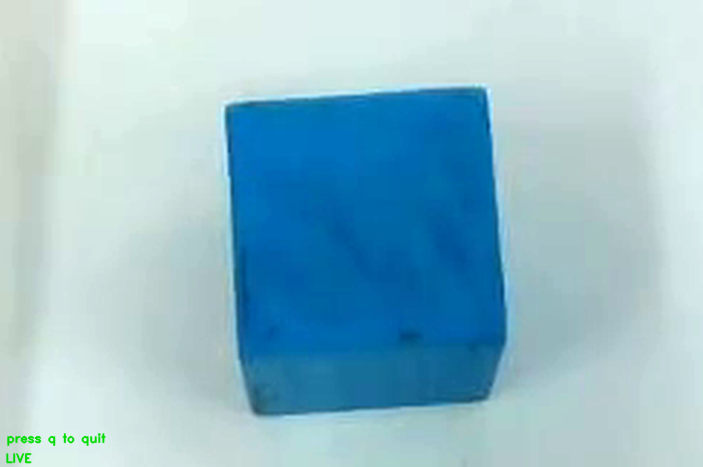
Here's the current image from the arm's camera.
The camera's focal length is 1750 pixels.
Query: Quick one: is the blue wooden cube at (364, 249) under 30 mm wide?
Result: No
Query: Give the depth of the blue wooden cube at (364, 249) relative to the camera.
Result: Around 320 mm
